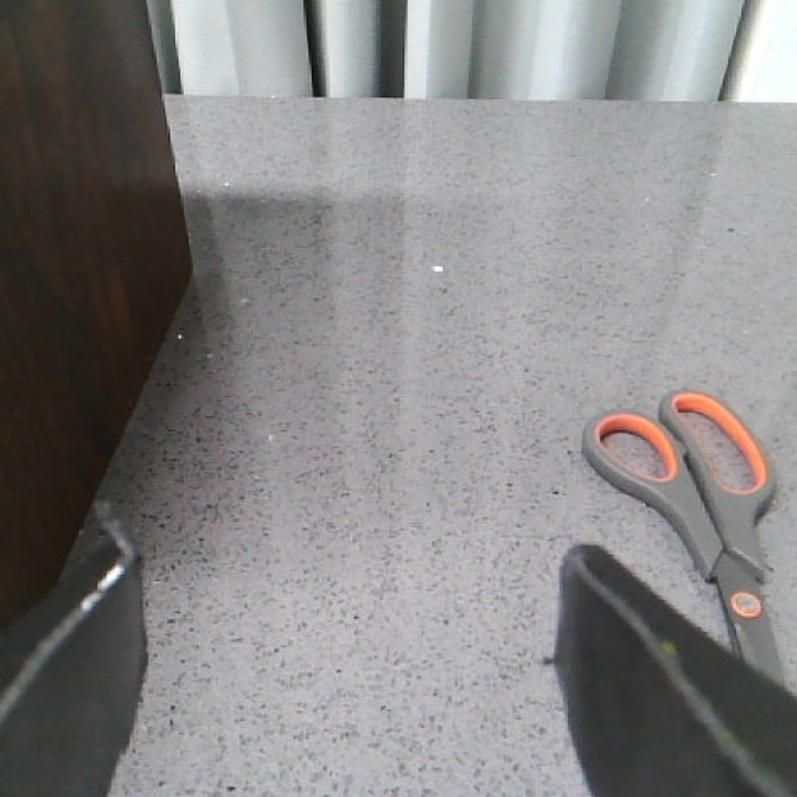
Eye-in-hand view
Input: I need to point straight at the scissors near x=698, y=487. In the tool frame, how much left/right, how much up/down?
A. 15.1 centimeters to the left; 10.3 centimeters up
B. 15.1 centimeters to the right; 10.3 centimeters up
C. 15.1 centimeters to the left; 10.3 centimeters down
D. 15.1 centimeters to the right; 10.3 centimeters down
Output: D.
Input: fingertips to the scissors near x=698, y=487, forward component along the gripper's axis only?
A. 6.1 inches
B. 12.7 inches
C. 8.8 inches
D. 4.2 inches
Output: C.
